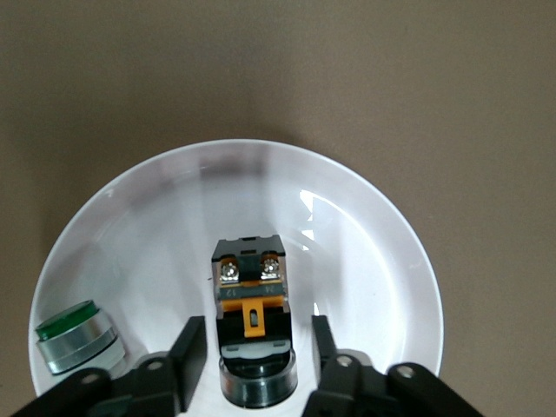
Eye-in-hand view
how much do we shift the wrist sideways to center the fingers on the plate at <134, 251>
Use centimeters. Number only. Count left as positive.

5.6

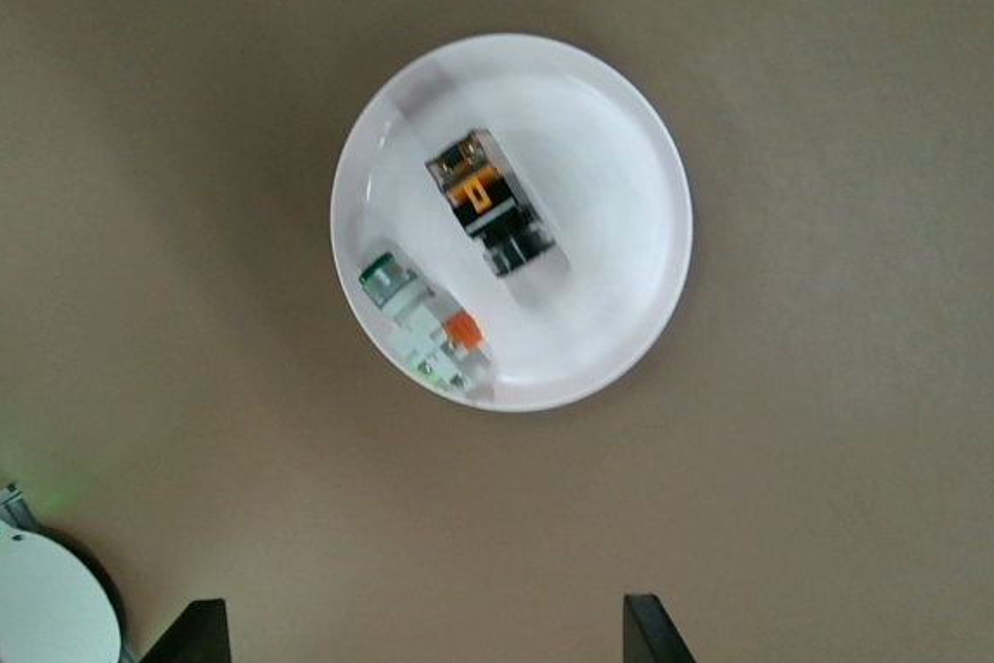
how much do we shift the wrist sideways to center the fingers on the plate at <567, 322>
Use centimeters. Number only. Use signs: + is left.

-6.3

